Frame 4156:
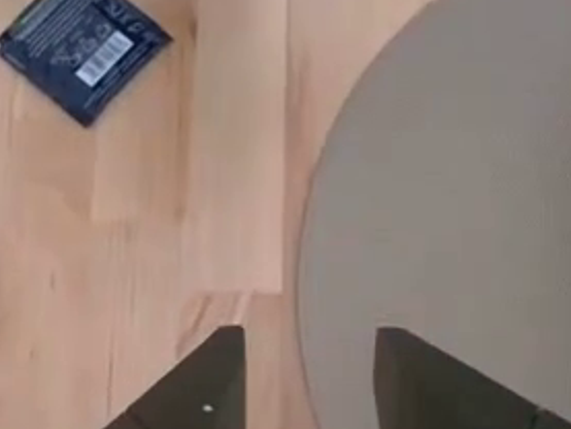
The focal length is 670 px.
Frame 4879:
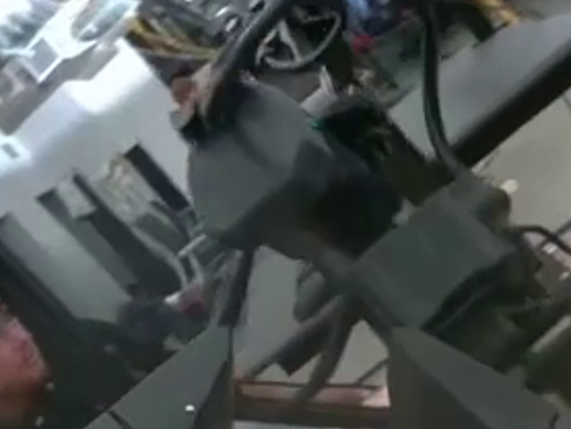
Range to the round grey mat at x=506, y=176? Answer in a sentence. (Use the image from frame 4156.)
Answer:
The scene depth at the round grey mat at x=506, y=176 is 12.1in.
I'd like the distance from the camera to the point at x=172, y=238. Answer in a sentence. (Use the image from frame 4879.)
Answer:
The distance between the camera and the point at x=172, y=238 comes out to 206.3in.
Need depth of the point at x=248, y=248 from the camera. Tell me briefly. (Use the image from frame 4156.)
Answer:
From the lens, the point at x=248, y=248 is about 12.1in away.
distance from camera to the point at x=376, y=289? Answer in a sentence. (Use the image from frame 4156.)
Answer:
Along the camera's viewing axis, the point at x=376, y=289 is 11.6in out.
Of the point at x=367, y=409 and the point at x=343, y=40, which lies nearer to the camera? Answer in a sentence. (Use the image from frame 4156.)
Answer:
Of the point at x=367, y=409 and the point at x=343, y=40, the shallower in depth is the point at x=367, y=409.
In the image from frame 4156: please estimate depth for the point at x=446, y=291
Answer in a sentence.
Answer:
The camera sees the point at x=446, y=291 at a depth of 11.6in.
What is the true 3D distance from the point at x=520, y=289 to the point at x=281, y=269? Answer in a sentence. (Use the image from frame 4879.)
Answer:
The actual distance between the point at x=520, y=289 and the point at x=281, y=269 is close to 44.8in.
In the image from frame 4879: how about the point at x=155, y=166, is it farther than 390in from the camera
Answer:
No.
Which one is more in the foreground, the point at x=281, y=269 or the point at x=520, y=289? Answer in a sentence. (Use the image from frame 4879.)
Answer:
Comparing how far the point at x=281, y=269 and the point at x=520, y=289 are from the camera, the nearer is the point at x=520, y=289.
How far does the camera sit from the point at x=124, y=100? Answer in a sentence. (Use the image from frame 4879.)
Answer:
Relative to the camera, the point at x=124, y=100 sits at a depth of 202.0in.
